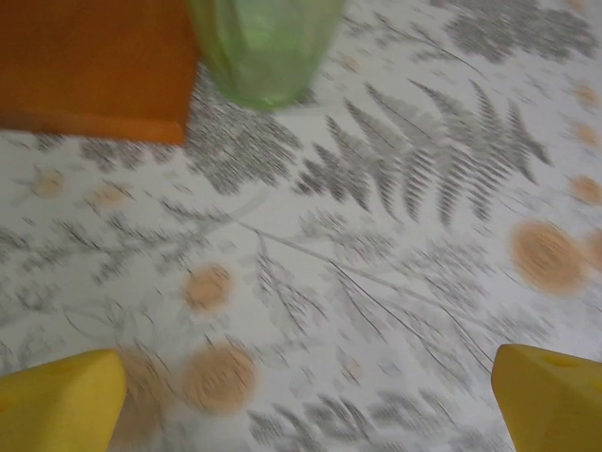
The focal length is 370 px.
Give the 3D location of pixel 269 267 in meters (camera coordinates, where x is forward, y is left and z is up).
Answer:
(0.175, 0.015, -0.019)

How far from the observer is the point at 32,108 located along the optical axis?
0.174 metres

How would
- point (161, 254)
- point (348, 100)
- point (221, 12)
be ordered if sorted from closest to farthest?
point (221, 12), point (161, 254), point (348, 100)

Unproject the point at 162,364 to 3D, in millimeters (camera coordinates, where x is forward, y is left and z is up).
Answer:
(154, 57, -57)

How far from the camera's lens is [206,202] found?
0.184 m

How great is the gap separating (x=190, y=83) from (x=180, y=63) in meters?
0.012

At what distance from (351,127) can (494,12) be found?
0.535 feet

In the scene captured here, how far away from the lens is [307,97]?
0.712 ft

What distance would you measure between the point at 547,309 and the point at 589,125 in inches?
5.35

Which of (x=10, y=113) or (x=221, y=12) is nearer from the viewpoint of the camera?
(x=221, y=12)

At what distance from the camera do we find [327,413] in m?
0.154

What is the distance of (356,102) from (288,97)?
44 millimetres

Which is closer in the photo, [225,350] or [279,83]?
[225,350]

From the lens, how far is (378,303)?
0.174m

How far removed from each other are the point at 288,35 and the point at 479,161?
0.429ft

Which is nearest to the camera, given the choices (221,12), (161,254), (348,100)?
(221,12)

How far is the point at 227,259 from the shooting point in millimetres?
174

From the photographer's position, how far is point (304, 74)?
0.191 m

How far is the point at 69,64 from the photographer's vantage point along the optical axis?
0.185 metres

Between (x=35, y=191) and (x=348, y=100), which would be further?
(x=348, y=100)

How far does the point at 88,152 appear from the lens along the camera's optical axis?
187 mm

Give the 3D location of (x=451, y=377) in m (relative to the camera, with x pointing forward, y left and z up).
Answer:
(0.165, -0.068, -0.068)

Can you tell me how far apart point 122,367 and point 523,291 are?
0.624 ft
